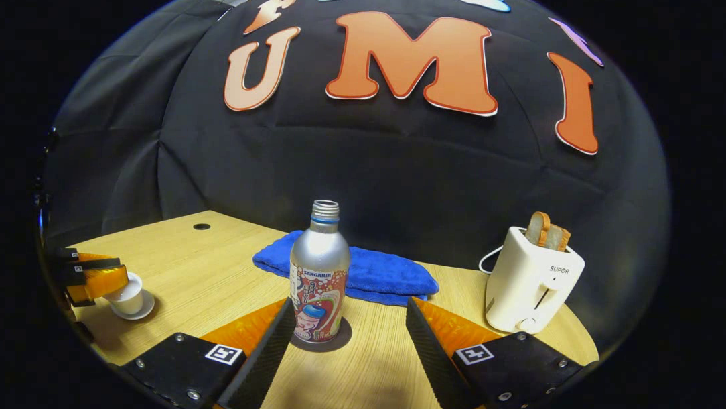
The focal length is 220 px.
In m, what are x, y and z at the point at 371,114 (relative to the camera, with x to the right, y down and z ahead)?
(0.018, -0.194, 0.373)

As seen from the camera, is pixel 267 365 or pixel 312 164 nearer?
pixel 267 365

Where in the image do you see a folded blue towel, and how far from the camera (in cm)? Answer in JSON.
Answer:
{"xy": [374, 274], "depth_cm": 33.6}

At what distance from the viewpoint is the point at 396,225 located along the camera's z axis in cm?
43.3

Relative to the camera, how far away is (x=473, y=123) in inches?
12.75

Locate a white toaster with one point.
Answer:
(531, 280)

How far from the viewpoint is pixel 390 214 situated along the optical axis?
429 mm

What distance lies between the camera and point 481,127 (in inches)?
12.65

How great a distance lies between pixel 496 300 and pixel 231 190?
2.278 feet

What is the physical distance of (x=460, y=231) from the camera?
402 mm

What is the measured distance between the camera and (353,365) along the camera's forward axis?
6.55 inches

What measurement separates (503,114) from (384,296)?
418 mm

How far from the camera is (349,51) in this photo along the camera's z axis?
1.093 ft

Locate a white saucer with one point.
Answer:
[142, 310]

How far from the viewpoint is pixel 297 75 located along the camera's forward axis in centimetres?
39.0

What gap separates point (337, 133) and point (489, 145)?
29.6cm

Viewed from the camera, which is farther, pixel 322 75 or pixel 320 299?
pixel 322 75

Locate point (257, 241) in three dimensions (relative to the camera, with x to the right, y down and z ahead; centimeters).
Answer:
(-24.2, 9.4, 44.3)

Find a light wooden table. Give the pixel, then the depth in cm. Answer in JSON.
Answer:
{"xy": [200, 270], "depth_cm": 27.1}

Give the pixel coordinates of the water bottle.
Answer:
[319, 274]

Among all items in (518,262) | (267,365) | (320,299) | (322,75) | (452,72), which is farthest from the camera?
(322,75)

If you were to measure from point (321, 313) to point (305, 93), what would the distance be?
0.462 meters

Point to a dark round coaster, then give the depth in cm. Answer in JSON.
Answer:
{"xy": [343, 338], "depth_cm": 21.0}
